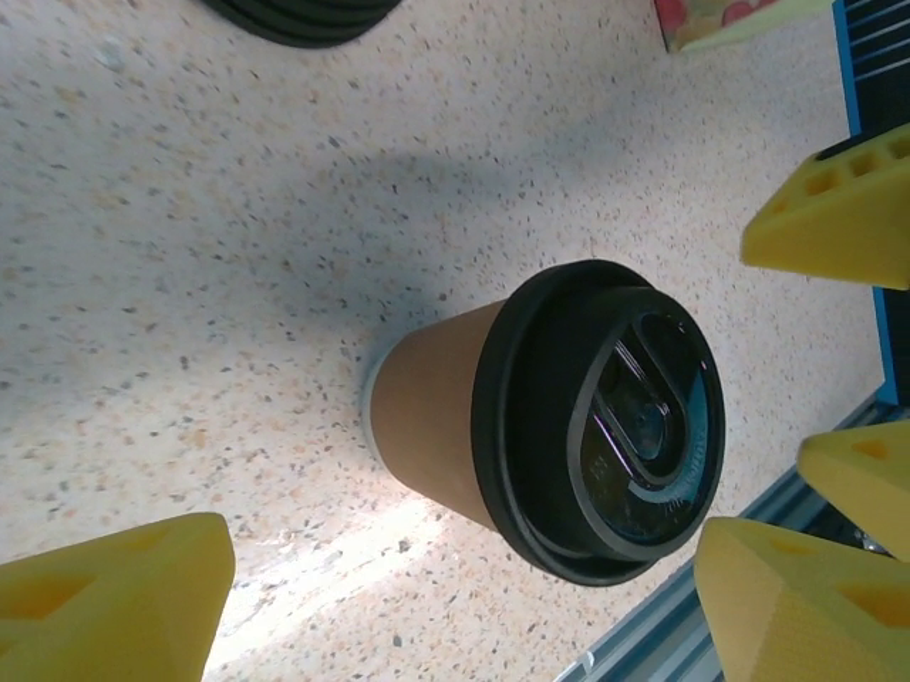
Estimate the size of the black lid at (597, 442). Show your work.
Physical size ≈ 8.5 cm
Opposite edges: (597, 262), (597, 584)
Size in pixels = 584 - 262 = 322 px
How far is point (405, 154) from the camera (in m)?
0.227
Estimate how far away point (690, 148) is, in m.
0.363
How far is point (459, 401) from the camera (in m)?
0.143
